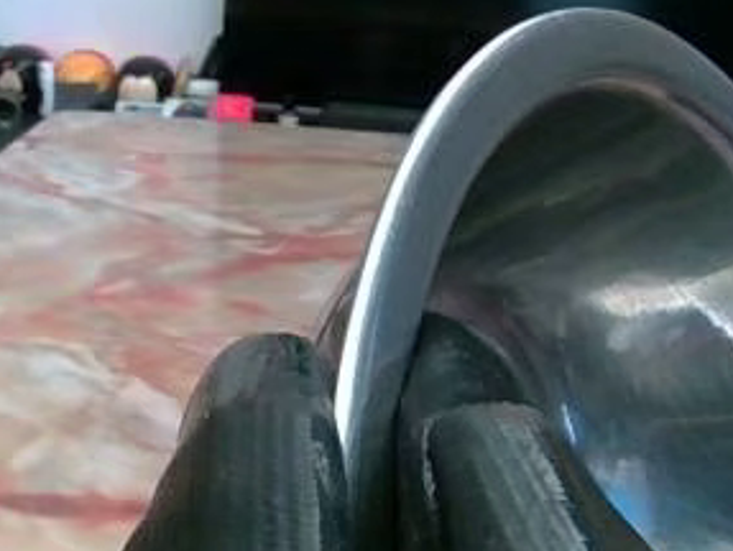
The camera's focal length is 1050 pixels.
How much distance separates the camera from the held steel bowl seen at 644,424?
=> Around 18.1 centimeters.
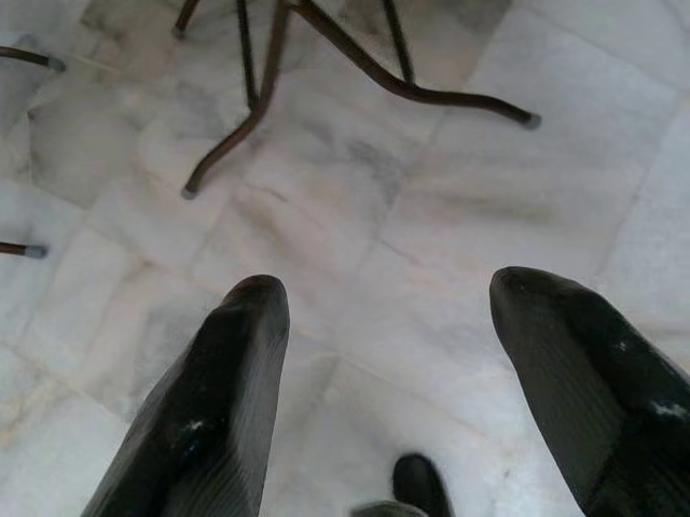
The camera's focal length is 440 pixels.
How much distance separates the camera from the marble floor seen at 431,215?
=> Around 72.6 centimeters.
